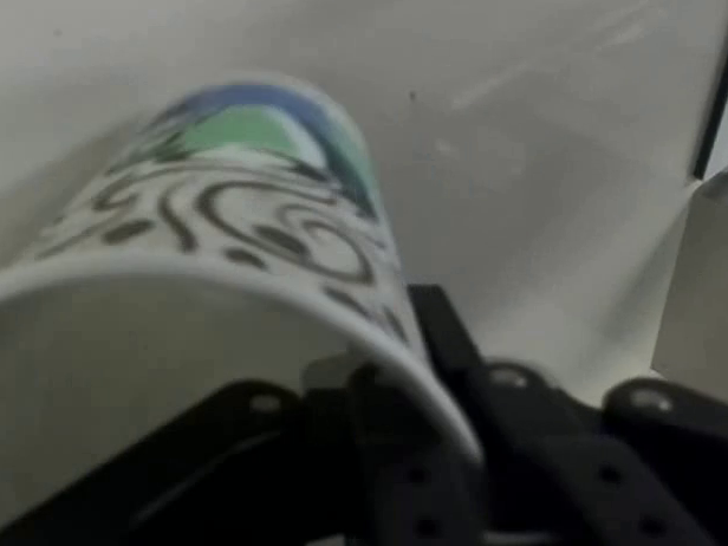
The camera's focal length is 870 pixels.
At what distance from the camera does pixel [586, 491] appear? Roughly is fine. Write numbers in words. Ten centimetres
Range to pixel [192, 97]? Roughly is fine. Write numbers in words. Twenty centimetres
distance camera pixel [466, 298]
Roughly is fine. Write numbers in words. Thirty-eight centimetres
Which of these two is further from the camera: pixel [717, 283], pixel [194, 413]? Pixel [717, 283]
